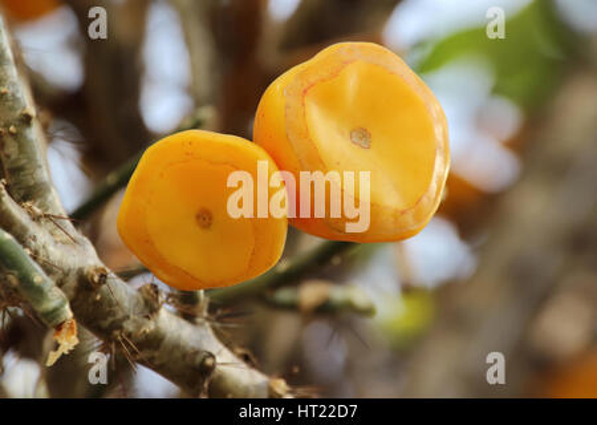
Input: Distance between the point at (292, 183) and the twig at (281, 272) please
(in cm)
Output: Roughly 8.8 cm.
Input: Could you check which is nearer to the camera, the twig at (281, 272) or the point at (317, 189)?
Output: The point at (317, 189), it seems.
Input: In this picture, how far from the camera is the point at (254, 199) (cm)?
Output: Close to 18.8 cm.
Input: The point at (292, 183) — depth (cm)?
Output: About 19.0 cm.
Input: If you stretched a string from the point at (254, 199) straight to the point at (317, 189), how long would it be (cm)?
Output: About 1.1 cm apart.
